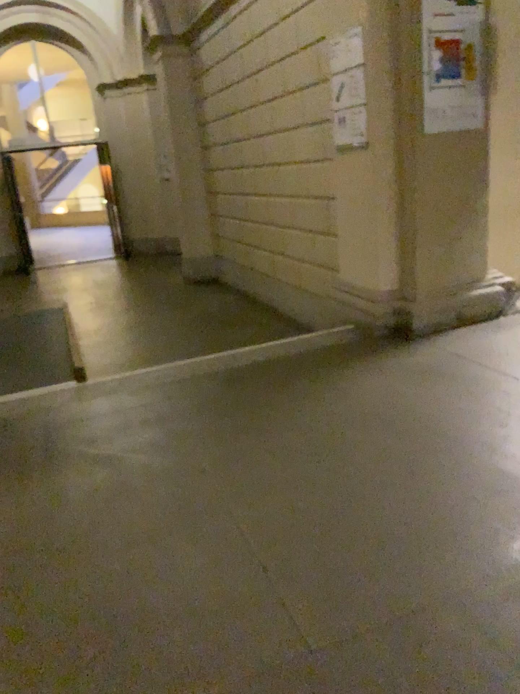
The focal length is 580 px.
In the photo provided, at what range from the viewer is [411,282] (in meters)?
3.69

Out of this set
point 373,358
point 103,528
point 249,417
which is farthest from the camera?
point 373,358

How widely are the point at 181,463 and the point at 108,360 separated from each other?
201cm

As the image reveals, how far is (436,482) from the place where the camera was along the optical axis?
206 centimetres

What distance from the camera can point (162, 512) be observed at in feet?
6.74

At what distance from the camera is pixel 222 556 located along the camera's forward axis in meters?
1.79

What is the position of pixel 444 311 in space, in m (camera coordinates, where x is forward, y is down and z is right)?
(3.72, -0.18, 1.19)

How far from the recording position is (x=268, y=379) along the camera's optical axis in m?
3.18

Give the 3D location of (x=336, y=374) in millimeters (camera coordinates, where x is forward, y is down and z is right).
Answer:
(3152, 188, 417)

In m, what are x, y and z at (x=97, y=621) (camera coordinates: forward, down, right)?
(1.59, 0.77, -0.44)

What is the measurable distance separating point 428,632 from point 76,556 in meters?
1.10

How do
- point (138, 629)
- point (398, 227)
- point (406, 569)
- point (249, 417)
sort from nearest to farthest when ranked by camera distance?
point (138, 629)
point (406, 569)
point (249, 417)
point (398, 227)

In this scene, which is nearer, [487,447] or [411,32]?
[487,447]

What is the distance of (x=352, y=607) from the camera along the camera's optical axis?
154 centimetres

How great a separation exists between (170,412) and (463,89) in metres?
2.52

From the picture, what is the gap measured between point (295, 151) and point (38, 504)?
3679 mm

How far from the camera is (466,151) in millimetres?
3561

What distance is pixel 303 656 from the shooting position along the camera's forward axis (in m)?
1.41

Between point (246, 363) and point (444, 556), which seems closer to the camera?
point (444, 556)

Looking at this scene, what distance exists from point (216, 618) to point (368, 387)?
5.29 feet

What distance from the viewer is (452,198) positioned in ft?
11.8

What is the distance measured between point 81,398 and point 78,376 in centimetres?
68

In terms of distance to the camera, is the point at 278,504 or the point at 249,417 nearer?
the point at 278,504
